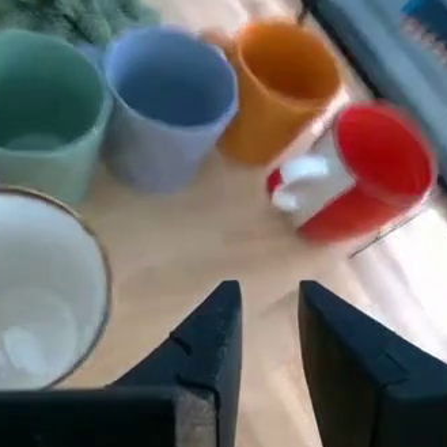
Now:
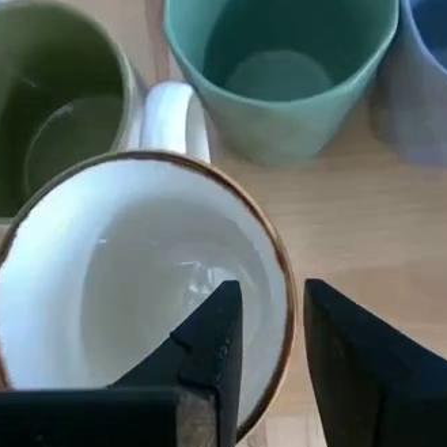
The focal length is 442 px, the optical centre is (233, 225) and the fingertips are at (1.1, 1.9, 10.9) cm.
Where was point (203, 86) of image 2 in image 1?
out of view
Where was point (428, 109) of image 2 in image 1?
[142, 147]
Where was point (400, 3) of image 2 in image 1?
[106, 85]
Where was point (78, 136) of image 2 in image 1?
out of view
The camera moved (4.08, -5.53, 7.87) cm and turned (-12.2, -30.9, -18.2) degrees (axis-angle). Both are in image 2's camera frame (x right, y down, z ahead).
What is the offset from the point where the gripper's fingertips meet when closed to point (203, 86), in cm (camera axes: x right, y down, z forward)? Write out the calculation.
Same point in image 1: out of view, so can't triangulate
Depth ≈ 16.1 cm
Right of the camera = (x - centre x) × depth / focal length = (203 - 233) × 16.1 / 442 = -1.1 cm
Down from the camera = (y - centre y) × depth / focal length = (86 - 225) × 16.1 / 442 = -5.1 cm
Offset = (right, down, depth) - fingertips = (-1.1, -5.1, 16.1) - (1.1, 1.9, 10.9) = (-2.2, -7.0, 5.2) cm
Between the fingers? no
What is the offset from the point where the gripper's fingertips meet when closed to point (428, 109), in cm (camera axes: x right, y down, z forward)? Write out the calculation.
Same point in image 1: (142, 147)
Lens distortion: small
Without the rotation = (142, 147) rotated by (12.2, 30.9, 18.2) degrees = (437, 50)
Disparity in y = 50 - 109 = -59 px
Pixels from centre = 50 - 225 = -175 px
Depth = (focal length × move down - pixels from centre × move ahead) / disparity = (442 × (-5.53) - (-175) × 7.87) / (-59) = (-2444.26 - (-1377.25)) / (-59) = -1067.01 / (-59) = 18.1 cm
Right of the camera = (x - centre x) × depth / focal length = (428 - 233) × 18.1 / 442 = 8.0 cm
Down from the camera = (y - centre y) × depth / focal length = (109 - 225) × 18.1 / 442 = -4.8 cm
Offset = (right, down, depth) - fingertips = (8.0, -4.8, 18.1) - (1.1, 1.9, 10.9) = (6.9, -6.7, 7.2) cm
Between the fingers? no
